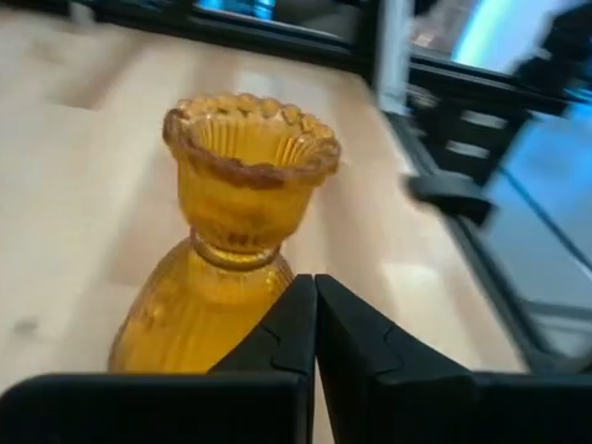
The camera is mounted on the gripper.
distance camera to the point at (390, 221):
26 cm.
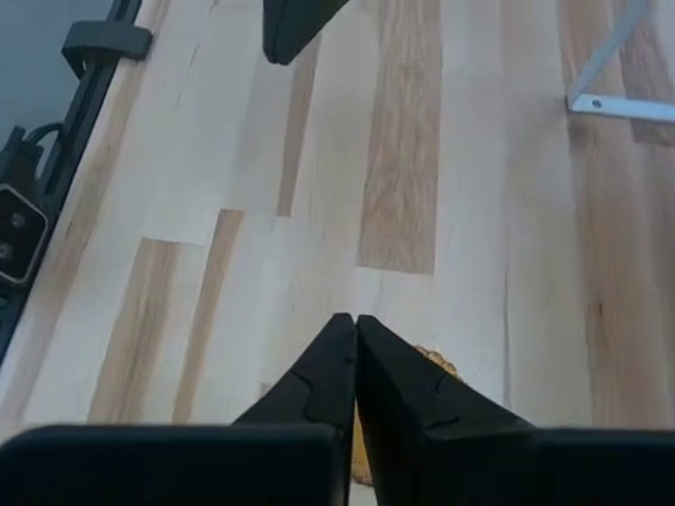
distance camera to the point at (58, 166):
28 cm.
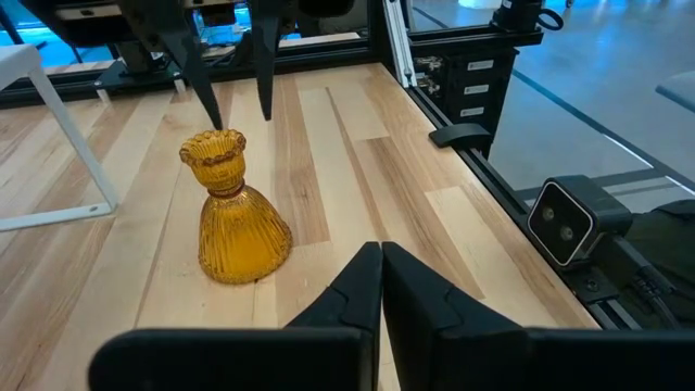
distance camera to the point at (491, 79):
68 cm.
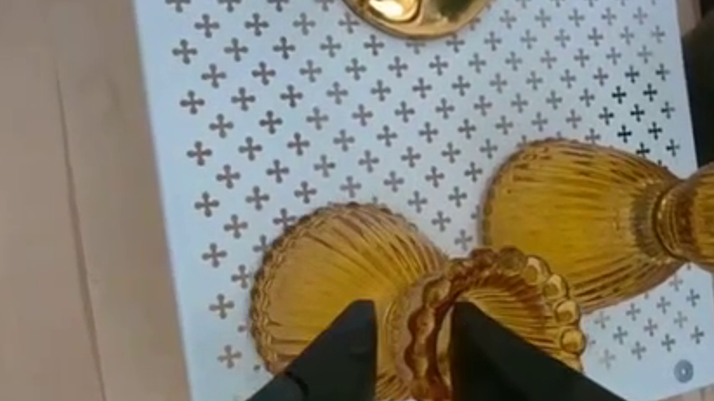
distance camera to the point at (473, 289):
11 cm.
